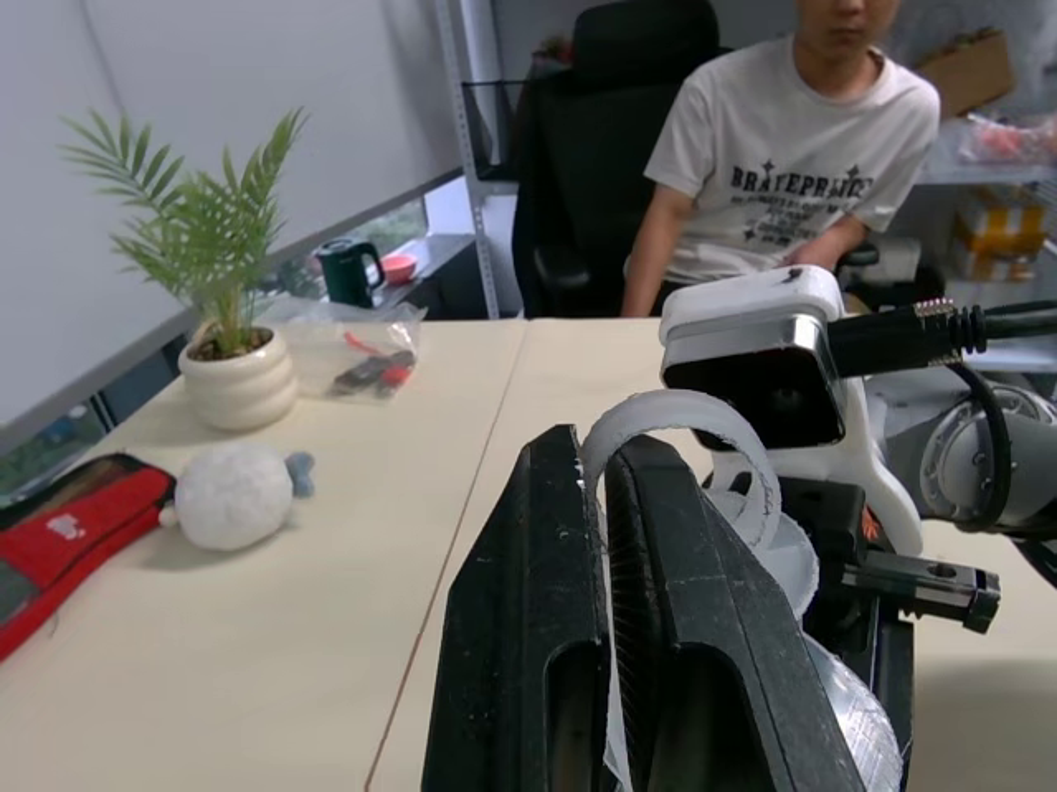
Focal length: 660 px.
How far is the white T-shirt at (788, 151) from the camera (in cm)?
105.3
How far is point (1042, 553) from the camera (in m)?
0.287
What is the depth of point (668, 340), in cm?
17.7
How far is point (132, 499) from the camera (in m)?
0.490
